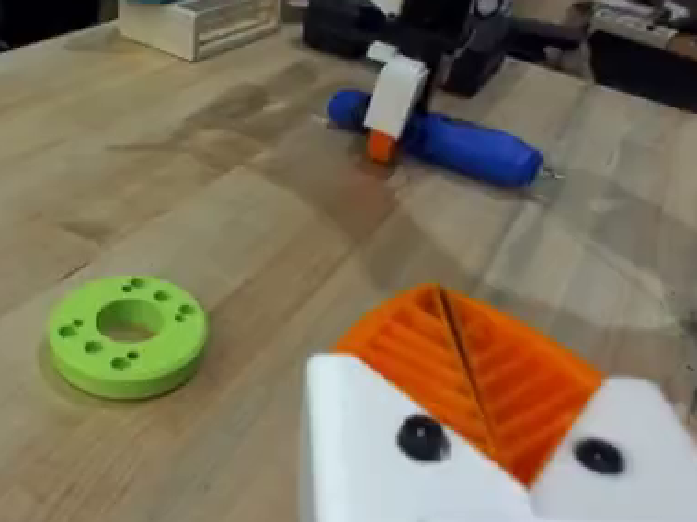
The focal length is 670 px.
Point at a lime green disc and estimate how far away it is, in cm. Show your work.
Pixel: (127, 324)
Endpoints: (48, 337), (206, 337)
Size in the image = 206 - 48 = 158 px
True size ~ 8.6 cm
Distance from the camera = focal length * true size / size in the image = 670 * 8.6 / 158 = 36.5 cm
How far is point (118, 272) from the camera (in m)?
0.45
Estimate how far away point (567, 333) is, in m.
0.46
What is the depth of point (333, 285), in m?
0.47
